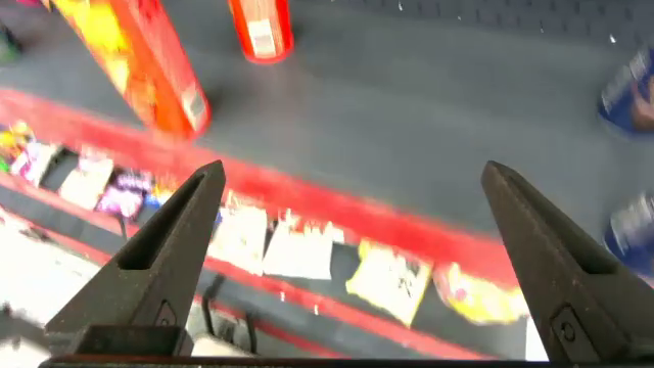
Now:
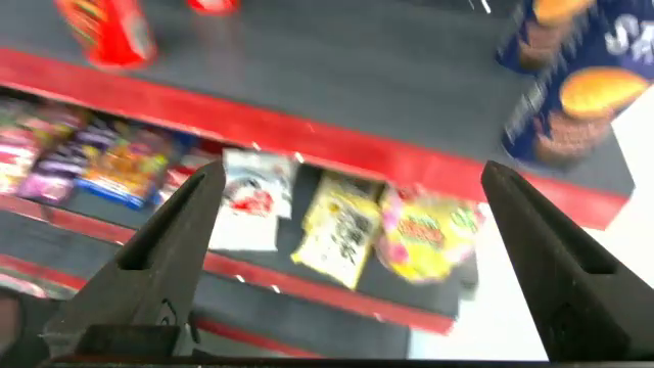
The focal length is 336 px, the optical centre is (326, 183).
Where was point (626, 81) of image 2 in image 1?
out of view
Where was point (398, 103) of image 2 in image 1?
[471, 181]
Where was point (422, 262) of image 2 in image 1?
[486, 304]
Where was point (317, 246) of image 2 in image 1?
[370, 276]
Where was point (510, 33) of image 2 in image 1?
[623, 84]
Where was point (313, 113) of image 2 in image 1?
[372, 198]
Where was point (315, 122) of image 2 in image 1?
[374, 209]
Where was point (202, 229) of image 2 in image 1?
on the gripper
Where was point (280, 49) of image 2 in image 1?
[336, 106]
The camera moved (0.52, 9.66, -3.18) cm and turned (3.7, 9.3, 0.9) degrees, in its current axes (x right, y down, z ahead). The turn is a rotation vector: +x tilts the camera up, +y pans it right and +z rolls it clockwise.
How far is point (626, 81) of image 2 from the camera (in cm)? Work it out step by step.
In image 1: out of view, so can't triangulate
Estimated depth ≈ 21.2 cm
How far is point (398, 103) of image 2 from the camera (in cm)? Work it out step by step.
In image 1: (471, 181)
Lens distortion: small
Corrected for the turn = (471, 181) rotated by (-3.7, -9.3, -0.9) degrees = (410, 201)
Shift in y = 201 - 103 = 98 px
Pixels from centre = 201 - 183 = 18 px
Depth = (focal length × move down - pixels from centre × move ahead) / shift = (336 × 9.66 - 18 × (-3.18)) / 98 = (3245.76 - (-57.24)) / 98 = 3303 / 98 = 33.7 cm
